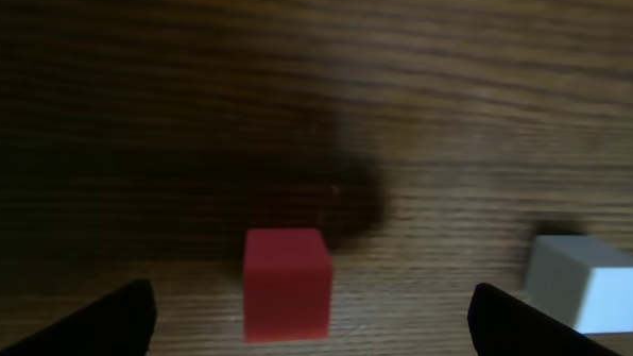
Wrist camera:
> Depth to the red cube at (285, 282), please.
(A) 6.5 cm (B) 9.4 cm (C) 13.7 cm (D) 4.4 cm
B
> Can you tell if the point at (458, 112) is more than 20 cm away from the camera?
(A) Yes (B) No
B
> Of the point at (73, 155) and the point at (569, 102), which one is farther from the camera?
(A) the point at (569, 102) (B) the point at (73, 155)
A
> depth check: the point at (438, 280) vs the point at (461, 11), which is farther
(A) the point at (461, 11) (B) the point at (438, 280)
B
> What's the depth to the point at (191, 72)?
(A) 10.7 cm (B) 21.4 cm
A
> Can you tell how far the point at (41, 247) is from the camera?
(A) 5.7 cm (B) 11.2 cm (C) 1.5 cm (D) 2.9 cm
B
